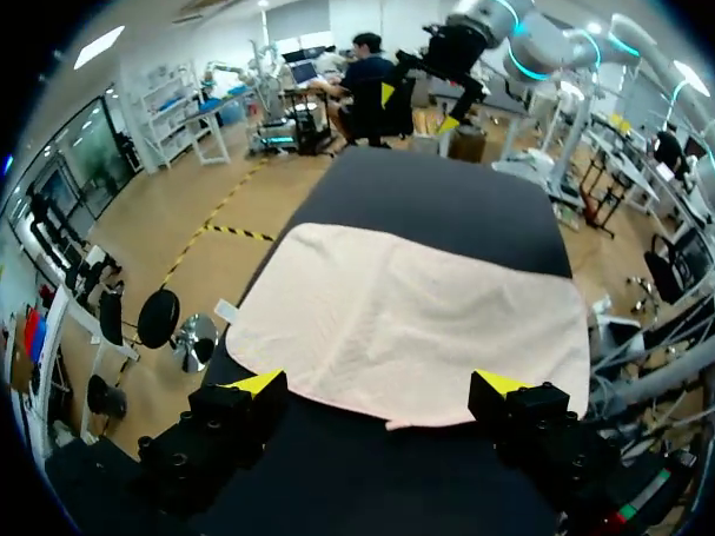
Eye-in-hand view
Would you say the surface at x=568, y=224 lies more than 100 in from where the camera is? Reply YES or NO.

NO

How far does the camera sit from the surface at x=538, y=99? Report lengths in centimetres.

Approximately 210.3 cm

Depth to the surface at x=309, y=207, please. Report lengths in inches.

Approximately 23.7 in

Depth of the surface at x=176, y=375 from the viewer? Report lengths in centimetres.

Approximately 108.7 cm

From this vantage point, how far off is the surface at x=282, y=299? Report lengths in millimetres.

Approximately 446 mm

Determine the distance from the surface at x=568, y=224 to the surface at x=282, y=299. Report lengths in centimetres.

Approximately 218.0 cm

